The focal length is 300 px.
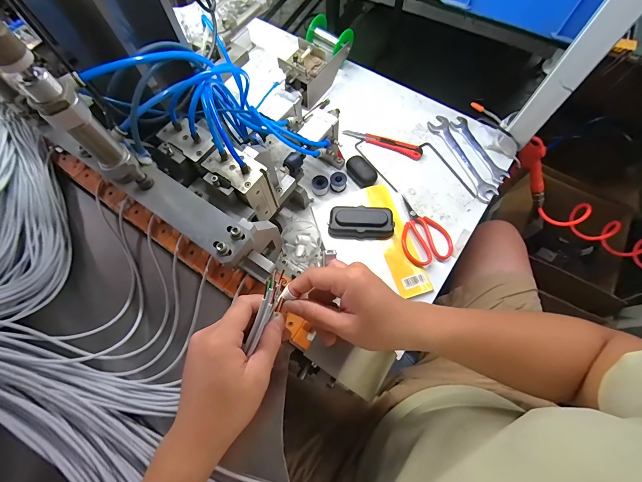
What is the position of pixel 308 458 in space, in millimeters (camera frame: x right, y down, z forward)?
(-20, 339, 474)

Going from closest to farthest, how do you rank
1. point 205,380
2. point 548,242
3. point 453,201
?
1. point 205,380
2. point 453,201
3. point 548,242

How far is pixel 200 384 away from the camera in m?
0.239

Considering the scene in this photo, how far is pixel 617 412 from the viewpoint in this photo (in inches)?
9.72

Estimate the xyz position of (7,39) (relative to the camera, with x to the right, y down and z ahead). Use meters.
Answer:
(-0.202, -0.130, 0.195)

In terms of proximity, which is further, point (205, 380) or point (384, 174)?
point (384, 174)

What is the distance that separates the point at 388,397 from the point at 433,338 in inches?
9.33

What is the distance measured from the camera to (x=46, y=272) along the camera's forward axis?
0.350m

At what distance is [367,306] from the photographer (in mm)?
263

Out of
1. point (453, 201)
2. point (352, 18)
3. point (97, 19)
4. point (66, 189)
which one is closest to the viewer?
point (97, 19)

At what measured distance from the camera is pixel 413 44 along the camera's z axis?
1.178 metres

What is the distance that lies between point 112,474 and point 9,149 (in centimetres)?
46.9

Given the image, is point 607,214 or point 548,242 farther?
point 548,242

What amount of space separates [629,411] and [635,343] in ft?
0.306

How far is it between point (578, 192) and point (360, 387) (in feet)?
3.198

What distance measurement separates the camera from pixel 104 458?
28.8 cm

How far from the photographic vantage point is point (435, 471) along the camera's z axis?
0.936 feet

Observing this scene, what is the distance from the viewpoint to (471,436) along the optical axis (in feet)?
0.977

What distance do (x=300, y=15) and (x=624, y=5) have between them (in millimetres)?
1607

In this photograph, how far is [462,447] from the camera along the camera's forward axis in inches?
11.37

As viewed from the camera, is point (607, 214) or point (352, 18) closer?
point (607, 214)

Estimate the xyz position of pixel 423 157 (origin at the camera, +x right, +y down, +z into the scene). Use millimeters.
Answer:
(193, -158, 571)

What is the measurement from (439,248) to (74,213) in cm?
55.0
